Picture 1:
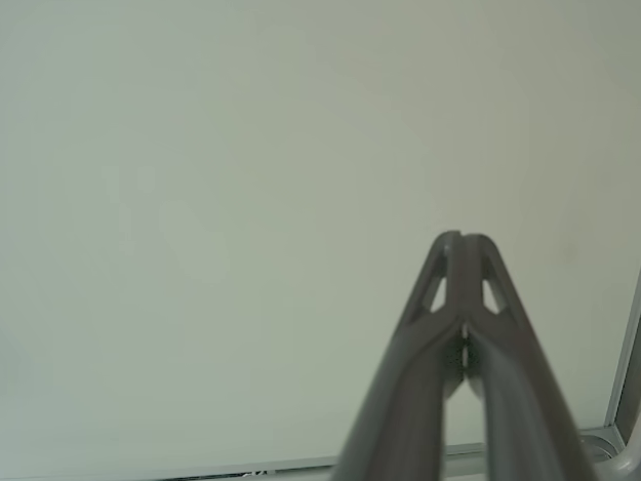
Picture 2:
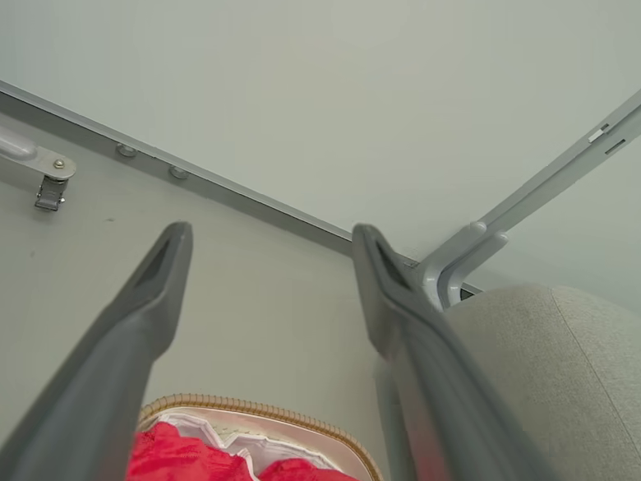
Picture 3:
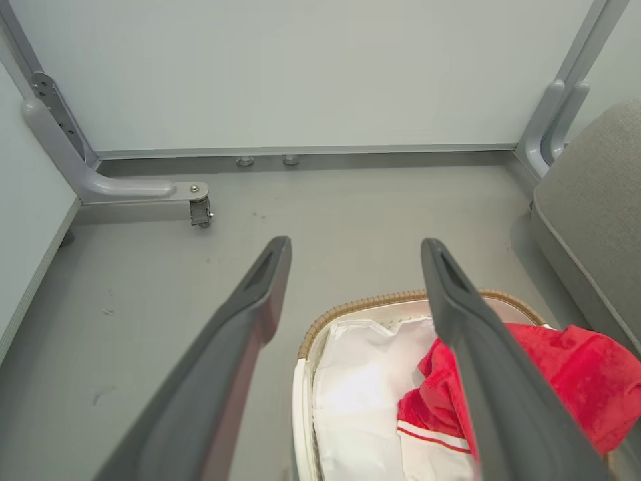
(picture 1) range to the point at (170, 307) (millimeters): 848
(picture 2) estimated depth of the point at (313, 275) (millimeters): 818
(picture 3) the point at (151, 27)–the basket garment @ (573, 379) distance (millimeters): 713
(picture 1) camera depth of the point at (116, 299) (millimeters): 852
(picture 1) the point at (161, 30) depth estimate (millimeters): 638
